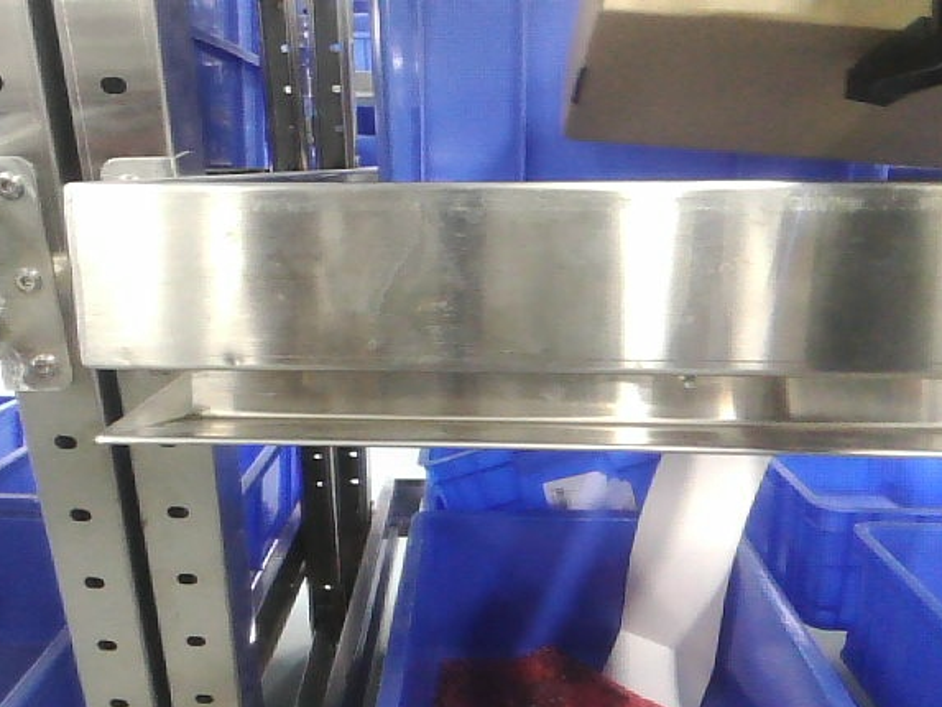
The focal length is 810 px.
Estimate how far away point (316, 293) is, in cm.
29.9
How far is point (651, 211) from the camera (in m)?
0.284
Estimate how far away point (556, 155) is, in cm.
53.8
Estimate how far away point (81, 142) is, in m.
0.416
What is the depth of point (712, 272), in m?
0.288
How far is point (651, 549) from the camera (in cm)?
87.7
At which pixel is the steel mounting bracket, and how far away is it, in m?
(9, 224), 0.419 m
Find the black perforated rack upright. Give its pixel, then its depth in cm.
(308, 48), 101.0 cm
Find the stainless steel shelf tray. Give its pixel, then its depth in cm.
(673, 316), 29.3 cm
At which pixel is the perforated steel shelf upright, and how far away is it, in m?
(143, 594), 0.514 m
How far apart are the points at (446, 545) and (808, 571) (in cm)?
45.1
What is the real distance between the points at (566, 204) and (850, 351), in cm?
11.6
